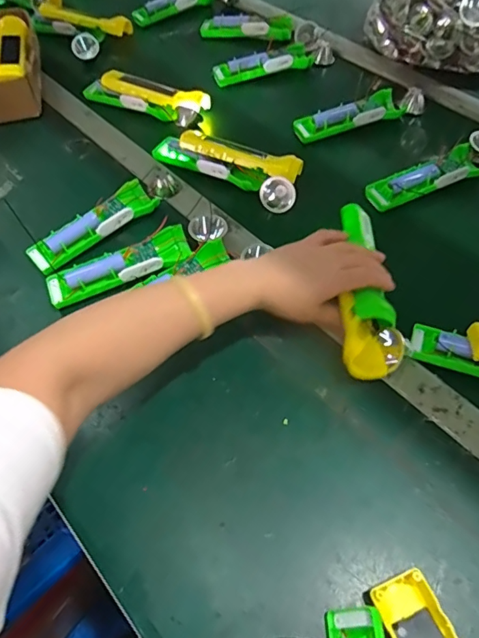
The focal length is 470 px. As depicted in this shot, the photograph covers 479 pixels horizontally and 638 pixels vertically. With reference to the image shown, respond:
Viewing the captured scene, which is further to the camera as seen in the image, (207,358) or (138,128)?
(138,128)

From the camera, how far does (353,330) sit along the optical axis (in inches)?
17.41

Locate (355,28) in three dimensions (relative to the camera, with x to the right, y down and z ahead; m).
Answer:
(0.209, -0.524, 0.852)

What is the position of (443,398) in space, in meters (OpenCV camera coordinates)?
(0.194, 0.076, 0.449)

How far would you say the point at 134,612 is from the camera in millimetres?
364

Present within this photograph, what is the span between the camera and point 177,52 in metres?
0.947

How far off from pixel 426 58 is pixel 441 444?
0.631 metres

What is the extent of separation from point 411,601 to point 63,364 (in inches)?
12.25

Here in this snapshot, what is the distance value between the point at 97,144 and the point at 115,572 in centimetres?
55.4

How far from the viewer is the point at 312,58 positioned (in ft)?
2.606

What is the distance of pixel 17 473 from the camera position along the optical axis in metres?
0.250

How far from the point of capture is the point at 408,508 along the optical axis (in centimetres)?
39.7

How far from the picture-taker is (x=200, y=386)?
0.465 metres

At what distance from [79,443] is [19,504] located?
19.9 centimetres

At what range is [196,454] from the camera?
426 millimetres

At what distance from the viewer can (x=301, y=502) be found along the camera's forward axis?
0.404 m

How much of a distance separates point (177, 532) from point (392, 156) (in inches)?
28.22

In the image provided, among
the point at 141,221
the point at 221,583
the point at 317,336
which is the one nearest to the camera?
the point at 221,583

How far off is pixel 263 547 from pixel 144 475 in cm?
12.0

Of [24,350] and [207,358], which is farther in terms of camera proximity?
[207,358]

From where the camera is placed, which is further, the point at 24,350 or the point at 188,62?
the point at 188,62

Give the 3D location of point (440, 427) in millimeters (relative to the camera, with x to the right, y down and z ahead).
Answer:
(184, 99, 431)

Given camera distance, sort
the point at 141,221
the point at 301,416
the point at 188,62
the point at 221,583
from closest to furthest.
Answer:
the point at 221,583
the point at 301,416
the point at 141,221
the point at 188,62
